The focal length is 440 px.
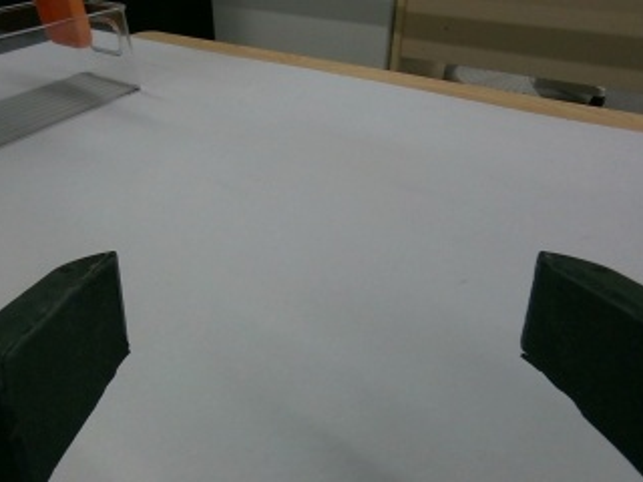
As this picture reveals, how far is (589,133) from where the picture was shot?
0.337 m

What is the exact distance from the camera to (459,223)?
252mm

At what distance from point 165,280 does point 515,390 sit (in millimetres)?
160

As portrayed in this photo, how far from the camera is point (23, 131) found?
0.334m

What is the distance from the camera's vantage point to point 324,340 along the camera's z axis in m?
0.186

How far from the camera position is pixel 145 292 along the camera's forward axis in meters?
0.204

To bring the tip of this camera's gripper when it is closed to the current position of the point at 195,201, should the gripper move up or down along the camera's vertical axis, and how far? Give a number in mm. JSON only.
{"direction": "up", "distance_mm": 31}

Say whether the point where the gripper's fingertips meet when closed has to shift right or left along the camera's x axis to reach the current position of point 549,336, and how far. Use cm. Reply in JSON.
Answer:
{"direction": "right", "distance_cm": 4.6}

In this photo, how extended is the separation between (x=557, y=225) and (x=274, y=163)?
0.575 ft

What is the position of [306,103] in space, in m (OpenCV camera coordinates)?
(-0.014, -0.120, 0.379)

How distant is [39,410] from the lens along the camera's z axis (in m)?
0.061

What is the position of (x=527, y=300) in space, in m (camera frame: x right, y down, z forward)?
(0.094, 0.027, 0.208)

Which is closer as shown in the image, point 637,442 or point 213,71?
point 637,442

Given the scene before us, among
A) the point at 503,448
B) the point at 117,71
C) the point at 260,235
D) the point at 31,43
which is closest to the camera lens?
the point at 503,448

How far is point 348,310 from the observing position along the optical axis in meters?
0.200

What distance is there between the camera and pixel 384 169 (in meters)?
0.295

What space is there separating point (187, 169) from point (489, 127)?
0.751ft

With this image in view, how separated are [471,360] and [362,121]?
0.742ft

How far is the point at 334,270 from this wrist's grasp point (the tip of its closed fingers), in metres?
0.107

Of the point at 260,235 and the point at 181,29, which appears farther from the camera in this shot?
the point at 181,29

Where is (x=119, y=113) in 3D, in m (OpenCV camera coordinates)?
(-0.175, -0.110, 0.363)

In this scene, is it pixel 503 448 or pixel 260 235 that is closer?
pixel 503 448

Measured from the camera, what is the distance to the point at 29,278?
208 millimetres

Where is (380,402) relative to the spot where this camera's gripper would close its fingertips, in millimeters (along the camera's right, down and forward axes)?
(23, 54, 53)

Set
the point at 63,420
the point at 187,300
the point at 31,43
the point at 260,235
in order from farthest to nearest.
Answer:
the point at 31,43 > the point at 260,235 > the point at 187,300 > the point at 63,420

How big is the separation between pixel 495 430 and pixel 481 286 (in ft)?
0.240

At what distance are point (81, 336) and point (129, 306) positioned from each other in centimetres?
13.5
